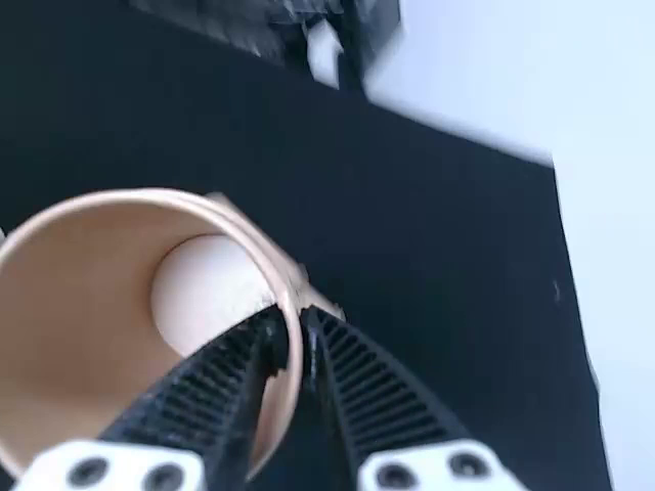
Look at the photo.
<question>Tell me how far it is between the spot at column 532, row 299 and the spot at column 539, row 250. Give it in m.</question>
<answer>0.067</answer>
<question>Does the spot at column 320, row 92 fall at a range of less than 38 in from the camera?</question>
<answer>Yes</answer>
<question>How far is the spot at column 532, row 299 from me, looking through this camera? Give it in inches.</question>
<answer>19.9</answer>
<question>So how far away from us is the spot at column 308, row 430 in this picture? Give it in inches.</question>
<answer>14.3</answer>
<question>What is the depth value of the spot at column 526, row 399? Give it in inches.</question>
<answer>17.8</answer>
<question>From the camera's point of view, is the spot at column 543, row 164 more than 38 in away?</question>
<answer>No</answer>
